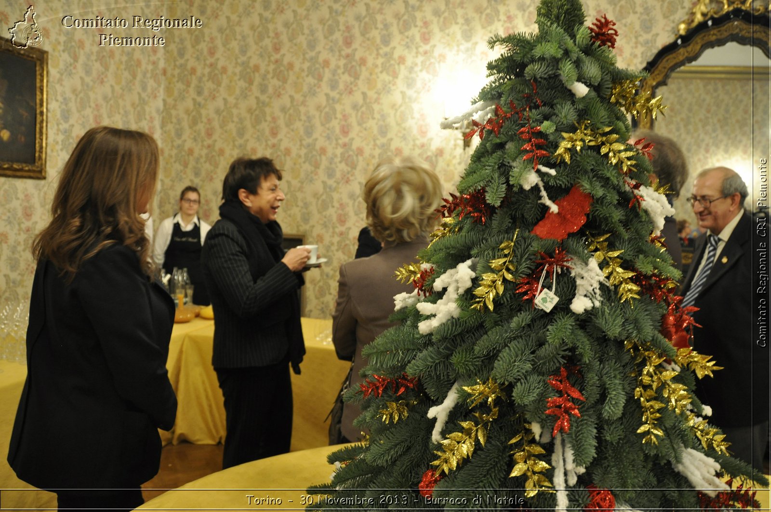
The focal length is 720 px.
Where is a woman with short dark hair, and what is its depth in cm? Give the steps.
Location: (254, 310)
Edges: (247, 158), (259, 456)
Size in pixels = √((259 − 247)² + (456 − 158)²) = 298 px
Actual size ≈ 137.1 cm
Distance from the camera = focal length × actual size / size in pixels = 720 × 137.1 / 298 = 331.2 cm
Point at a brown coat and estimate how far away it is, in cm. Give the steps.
Location: (366, 310)
Edges: (343, 434), (385, 247)
Size in pixels = √((385 − 343)² + (434 − 247)²) = 192 px
Actual size ≈ 74.7 cm
Distance from the camera = focal length × actual size / size in pixels = 720 × 74.7 / 192 = 280.1 cm
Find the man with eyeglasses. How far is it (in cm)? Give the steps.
Location: (727, 313)
Edges: (713, 169), (743, 459)
Size in pixels = √((743 − 713)² + (459 − 169)²) = 292 px
Actual size ≈ 117.5 cm
Distance from the camera = focal length × actual size / size in pixels = 720 × 117.5 / 292 = 289.7 cm
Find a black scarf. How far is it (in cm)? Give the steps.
Location: (263, 266)
Edges: (237, 201), (299, 373)
Size in pixels = √((299 − 237)² + (373 − 201)²) = 183 px
Actual size ≈ 84.8 cm
Distance from the camera = focal length × actual size / size in pixels = 720 × 84.8 / 183 = 333.6 cm
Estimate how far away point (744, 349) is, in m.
2.868
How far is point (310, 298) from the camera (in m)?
3.618
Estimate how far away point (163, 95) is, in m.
3.087
